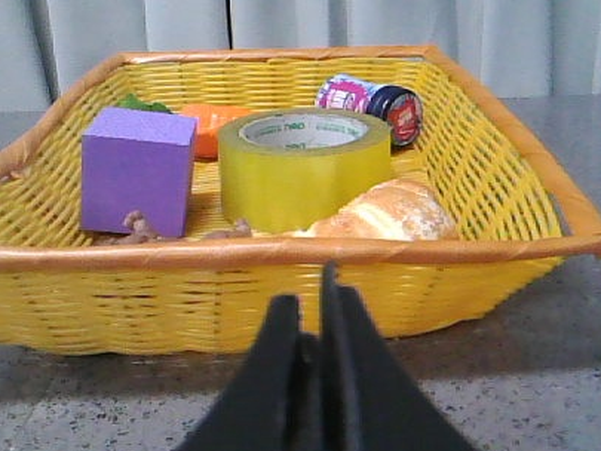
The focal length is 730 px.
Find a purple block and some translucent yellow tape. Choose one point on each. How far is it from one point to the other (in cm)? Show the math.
Purple block: at (140, 172), depth ≈ 41.8 cm
Translucent yellow tape: at (307, 169), depth ≈ 41.3 cm
Difference in the image plane ≈ 9.6 cm
Depth difference = 41.8 − 41.3 = 0.5 cm
Straight-line distance = √(difference in the image plane² + depth difference²) = √(9.6² + 0.5²) = 9.6 cm
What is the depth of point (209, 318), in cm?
28.9
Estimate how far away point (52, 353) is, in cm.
33.0
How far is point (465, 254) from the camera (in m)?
0.272
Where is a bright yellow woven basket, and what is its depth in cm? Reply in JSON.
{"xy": [233, 291], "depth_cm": 28.0}
